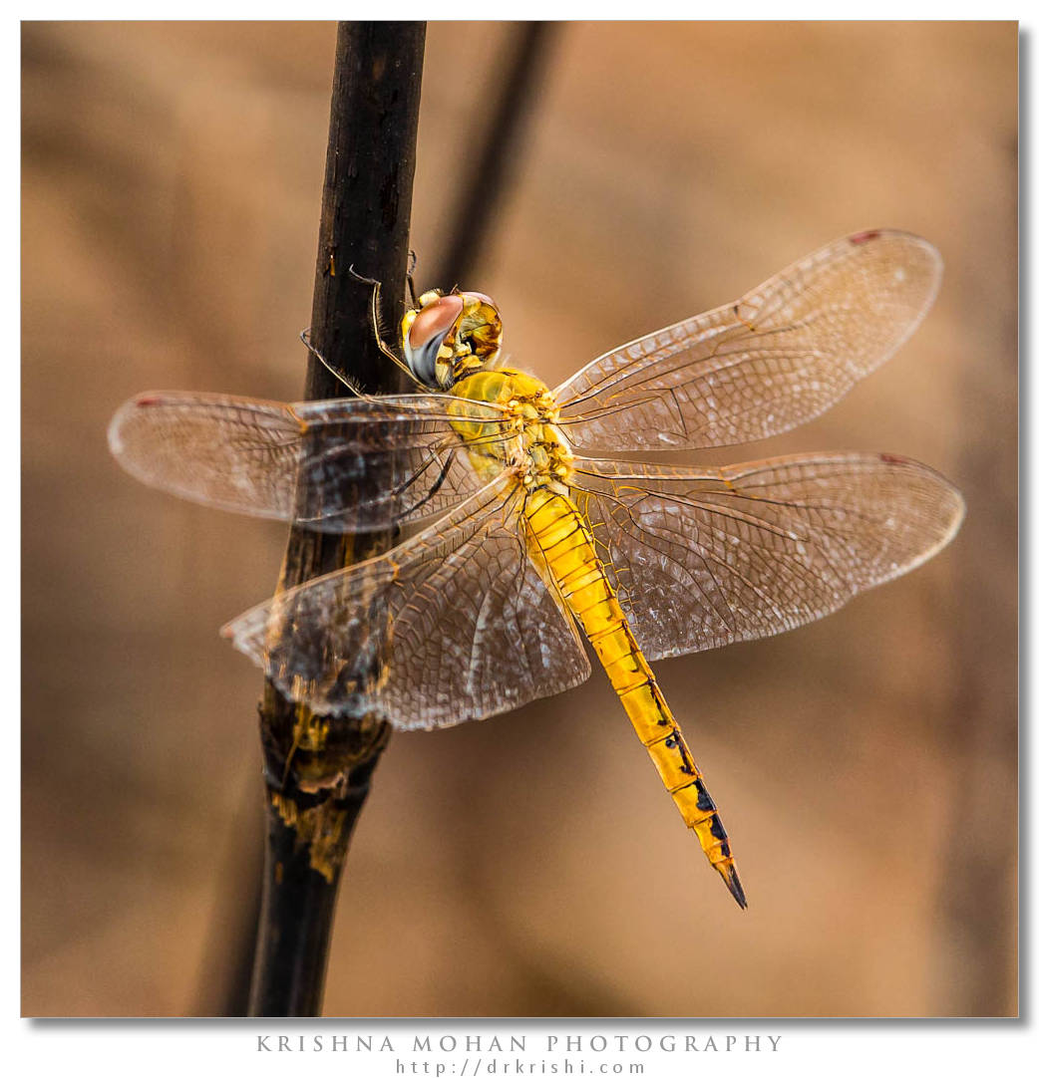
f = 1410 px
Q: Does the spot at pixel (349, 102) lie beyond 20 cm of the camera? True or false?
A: False
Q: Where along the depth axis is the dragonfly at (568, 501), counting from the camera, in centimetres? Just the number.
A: 12.1
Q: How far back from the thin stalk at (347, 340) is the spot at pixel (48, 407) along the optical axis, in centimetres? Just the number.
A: 5.1
